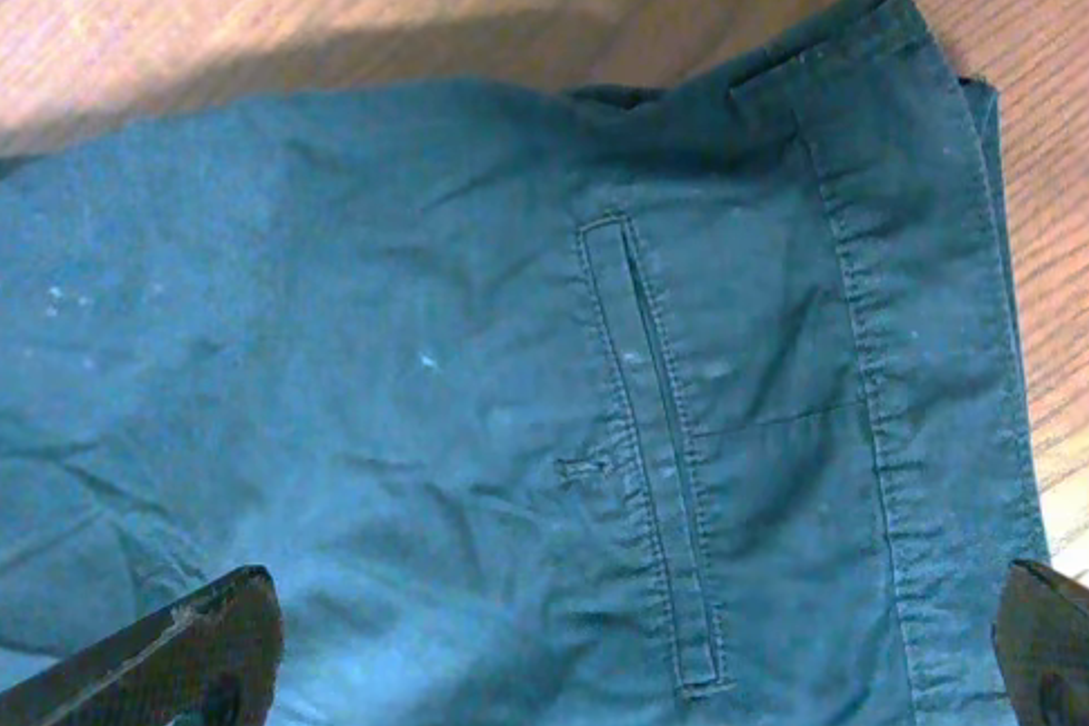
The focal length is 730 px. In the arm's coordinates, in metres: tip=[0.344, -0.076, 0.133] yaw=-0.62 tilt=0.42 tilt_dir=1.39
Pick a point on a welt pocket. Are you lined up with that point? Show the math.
Welt pocket: at (650, 473)
Where the gripper would land: (714, 447)
Error right in the picture ~ -0.020 m
Error up in the picture ~ -0.010 m
Picture right, in the arm's axes = (cos(yaw), sin(yaw)) = (cos(-0.62), sin(-0.62)) = (0.814, -0.581)
Picture up, in the arm's axes = (-sin(yaw), cos(yaw)) = (0.581, 0.814)
Move = error right * picture right + error up * picture up = -0.020 * (0.814, -0.581) + (-0.010) * (0.581, 0.814) = (-0.022, 0.003) m
Target = tip + move = (0.344, -0.076) + (-0.022, 0.003) = (0.322, -0.073) m
Distance to move = sqrt((-0.022)**2 + 0.003**2) = 0.022 m
Lined up (within 0.02 m)? 0.022 >= 0.02, so no
